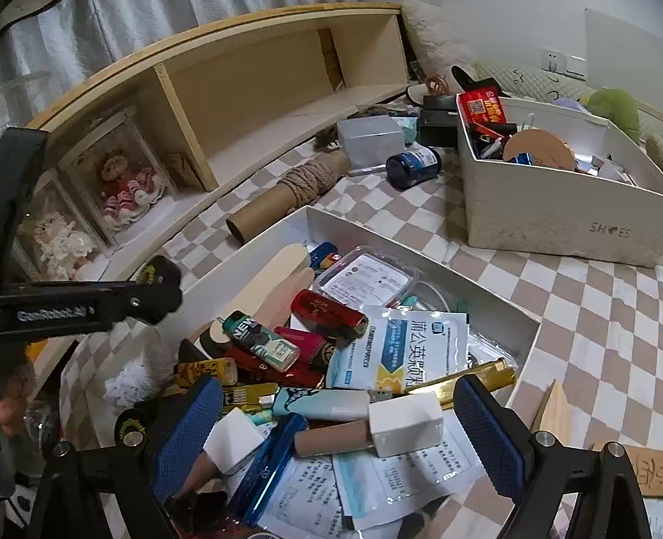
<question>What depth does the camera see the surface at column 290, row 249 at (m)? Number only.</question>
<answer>0.310</answer>
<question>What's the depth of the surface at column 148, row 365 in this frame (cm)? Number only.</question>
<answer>21.2</answer>
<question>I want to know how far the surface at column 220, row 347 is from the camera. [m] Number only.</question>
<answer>0.245</answer>
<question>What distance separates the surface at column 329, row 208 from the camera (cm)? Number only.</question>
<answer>39.5</answer>
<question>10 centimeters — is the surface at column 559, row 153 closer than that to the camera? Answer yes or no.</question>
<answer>No.</answer>
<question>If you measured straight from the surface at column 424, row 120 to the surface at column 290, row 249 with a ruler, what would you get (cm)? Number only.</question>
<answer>37.8</answer>
